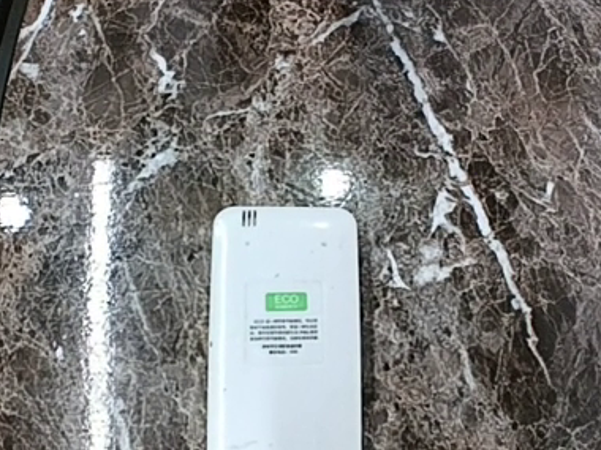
> distance camera the point at (x=393, y=305)
Measure in inches. Reply in plain English.
In camera coordinates, the point at (x=393, y=305) has a depth of 8.3in.
> hey which is further back, the point at (x=258, y=120) or the point at (x=228, y=349)
Reply in plain English.
For the point at (x=258, y=120) versus the point at (x=228, y=349), the deeper object is the point at (x=258, y=120).
> Of the point at (x=396, y=100) and the point at (x=206, y=384), which lies nearer to the camera? Reply in plain English.
Between the point at (x=396, y=100) and the point at (x=206, y=384), the one that comes first in depth is the point at (x=206, y=384).
> Determine the distance from the point at (x=258, y=120) to the point at (x=10, y=95). Measure in inches. Reply in plain English.
distance from the point at (x=258, y=120) to the point at (x=10, y=95) is roughly 5.0in
> Please tell me the depth of the point at (x=10, y=95) as seen from the camera. Measure in inches. Reply in plain English.
The camera is separated from the point at (x=10, y=95) by 9.4in.
